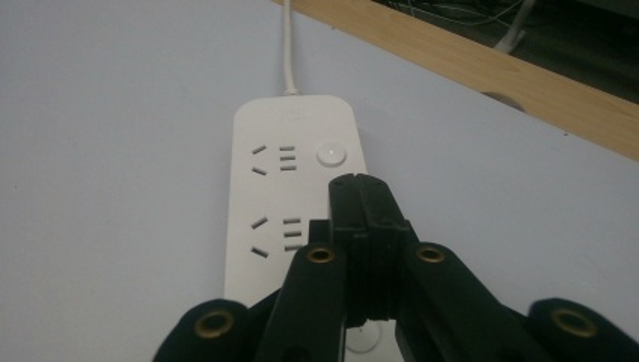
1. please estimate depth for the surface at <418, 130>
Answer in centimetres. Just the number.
22.2
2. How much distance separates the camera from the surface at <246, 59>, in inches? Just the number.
10.3
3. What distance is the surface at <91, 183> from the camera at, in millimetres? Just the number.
190
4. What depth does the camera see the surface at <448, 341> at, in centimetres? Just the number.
4.8
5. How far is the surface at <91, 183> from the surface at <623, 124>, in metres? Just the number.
0.379
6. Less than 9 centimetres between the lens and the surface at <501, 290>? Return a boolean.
False
